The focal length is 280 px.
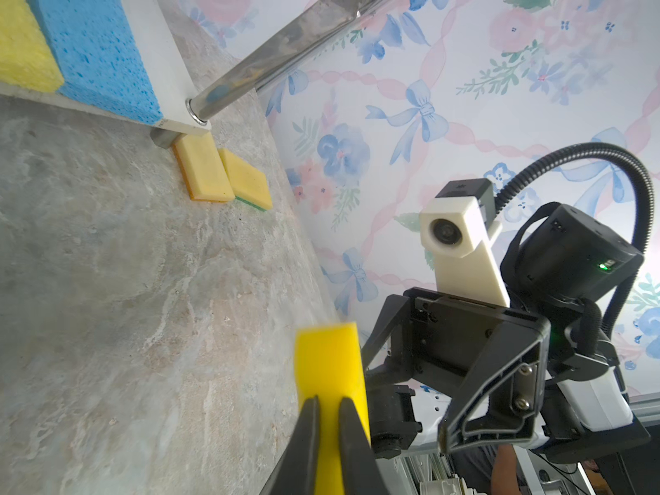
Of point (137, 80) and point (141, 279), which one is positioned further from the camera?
point (141, 279)

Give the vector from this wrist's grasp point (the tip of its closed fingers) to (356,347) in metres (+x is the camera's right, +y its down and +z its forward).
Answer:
(0.012, -0.015, 0.019)

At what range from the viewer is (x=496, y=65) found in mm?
628

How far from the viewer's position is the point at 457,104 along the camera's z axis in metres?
0.66

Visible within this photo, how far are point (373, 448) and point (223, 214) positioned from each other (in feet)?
1.27

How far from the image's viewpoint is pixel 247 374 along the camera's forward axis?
0.35m

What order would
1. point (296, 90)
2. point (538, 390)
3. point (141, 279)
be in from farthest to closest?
point (296, 90)
point (141, 279)
point (538, 390)

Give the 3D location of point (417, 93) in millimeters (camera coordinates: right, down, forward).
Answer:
(212, -349, 685)

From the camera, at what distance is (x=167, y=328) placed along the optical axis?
277 millimetres

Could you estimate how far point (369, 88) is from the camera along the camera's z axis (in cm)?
72.1

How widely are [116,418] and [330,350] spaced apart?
215mm

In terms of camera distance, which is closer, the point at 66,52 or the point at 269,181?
the point at 66,52

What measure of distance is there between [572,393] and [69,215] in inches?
21.65

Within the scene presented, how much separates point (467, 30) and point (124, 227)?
77.3cm

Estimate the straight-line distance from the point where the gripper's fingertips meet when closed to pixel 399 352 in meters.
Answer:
0.14

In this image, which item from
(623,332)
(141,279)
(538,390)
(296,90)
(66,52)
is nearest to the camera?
(538,390)

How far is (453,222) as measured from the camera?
0.17 metres

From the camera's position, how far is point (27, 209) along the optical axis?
0.21 m

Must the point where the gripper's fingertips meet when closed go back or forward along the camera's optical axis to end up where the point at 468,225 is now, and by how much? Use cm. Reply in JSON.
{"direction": "forward", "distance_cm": 7.1}

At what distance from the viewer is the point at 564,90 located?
0.59 metres

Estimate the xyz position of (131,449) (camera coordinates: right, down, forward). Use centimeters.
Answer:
(-15.6, 14.9, 21.3)

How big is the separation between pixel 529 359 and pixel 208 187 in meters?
0.39

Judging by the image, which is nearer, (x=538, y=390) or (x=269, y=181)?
(x=538, y=390)

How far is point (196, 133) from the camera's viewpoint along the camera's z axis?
345mm

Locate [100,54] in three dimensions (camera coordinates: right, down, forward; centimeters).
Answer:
(-18.1, -14.2, 22.0)

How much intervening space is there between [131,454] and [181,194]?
26.5 centimetres

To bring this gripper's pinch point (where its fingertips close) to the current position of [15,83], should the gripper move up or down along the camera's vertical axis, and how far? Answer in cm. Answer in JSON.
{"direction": "up", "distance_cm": 14.8}
